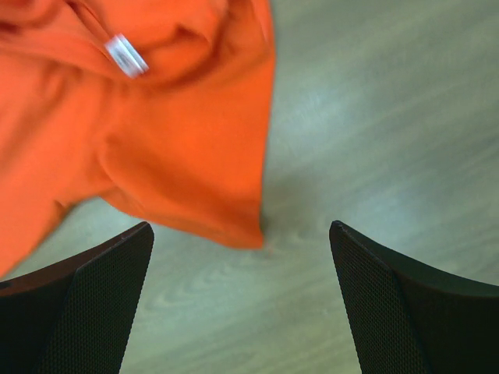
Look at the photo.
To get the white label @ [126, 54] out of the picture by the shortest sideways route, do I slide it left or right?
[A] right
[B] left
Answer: B
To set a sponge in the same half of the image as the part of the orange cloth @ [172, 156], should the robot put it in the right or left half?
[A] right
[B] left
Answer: B
